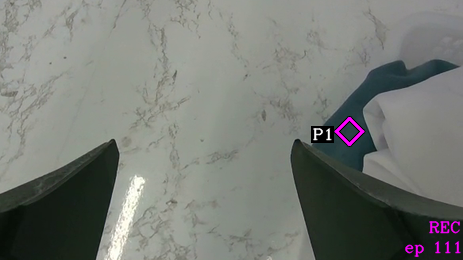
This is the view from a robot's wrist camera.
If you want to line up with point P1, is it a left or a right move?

right

